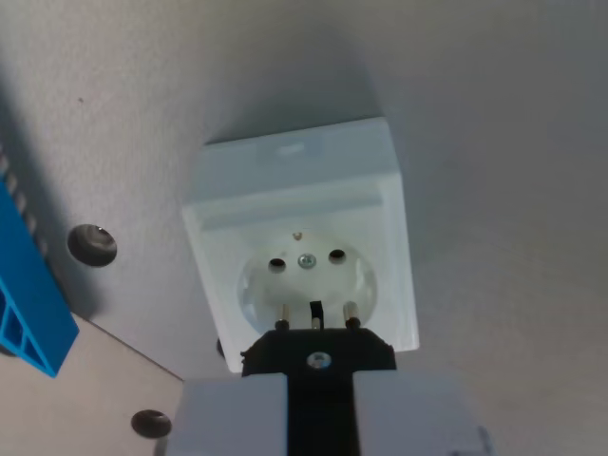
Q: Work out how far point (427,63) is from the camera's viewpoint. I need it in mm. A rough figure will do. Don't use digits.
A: One hundred eighty millimetres
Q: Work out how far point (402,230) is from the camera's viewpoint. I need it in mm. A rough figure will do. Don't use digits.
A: One hundred fifty-seven millimetres
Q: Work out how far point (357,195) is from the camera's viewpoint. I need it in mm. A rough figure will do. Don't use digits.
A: One hundred fifty-two millimetres
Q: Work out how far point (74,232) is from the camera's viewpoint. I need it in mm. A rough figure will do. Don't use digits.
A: Two hundred fifteen millimetres
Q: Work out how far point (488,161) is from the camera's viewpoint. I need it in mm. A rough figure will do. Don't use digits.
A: One hundred ninety-five millimetres
